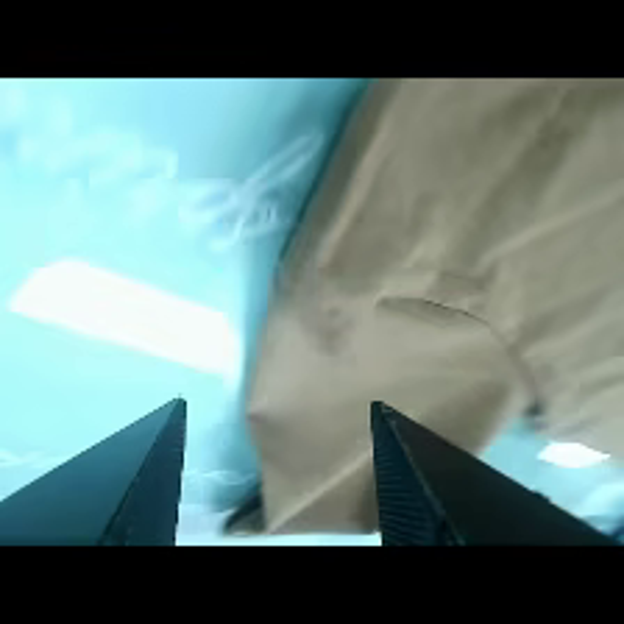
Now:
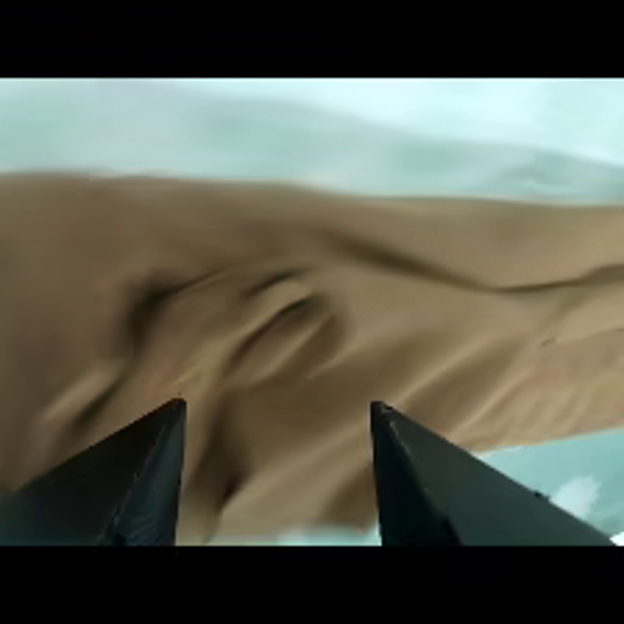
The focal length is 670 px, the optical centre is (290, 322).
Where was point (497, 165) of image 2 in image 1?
out of view
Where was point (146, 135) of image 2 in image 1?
out of view
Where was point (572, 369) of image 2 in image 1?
out of view
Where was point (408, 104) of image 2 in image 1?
out of view
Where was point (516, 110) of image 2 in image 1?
out of view
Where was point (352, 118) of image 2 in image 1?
out of view
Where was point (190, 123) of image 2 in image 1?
out of view
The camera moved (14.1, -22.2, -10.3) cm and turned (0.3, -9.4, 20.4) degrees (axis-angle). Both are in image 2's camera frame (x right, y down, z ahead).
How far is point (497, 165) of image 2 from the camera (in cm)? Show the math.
Match in image 1: out of view, so can't triangulate
Depth ~ 30.5 cm
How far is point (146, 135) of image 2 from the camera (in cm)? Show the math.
Match in image 1: out of view, so can't triangulate
Depth ~ 20.9 cm
